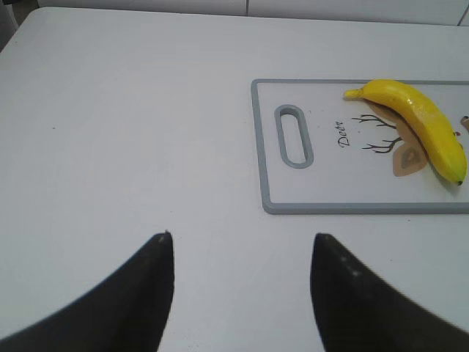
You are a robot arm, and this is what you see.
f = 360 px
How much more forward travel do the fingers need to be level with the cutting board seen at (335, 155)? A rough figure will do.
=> Estimated 319 millimeters.
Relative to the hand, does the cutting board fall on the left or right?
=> right
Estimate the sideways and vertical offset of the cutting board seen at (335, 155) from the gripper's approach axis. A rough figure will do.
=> It's 118 millimeters right and 72 millimeters down.
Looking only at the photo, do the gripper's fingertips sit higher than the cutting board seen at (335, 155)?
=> No.
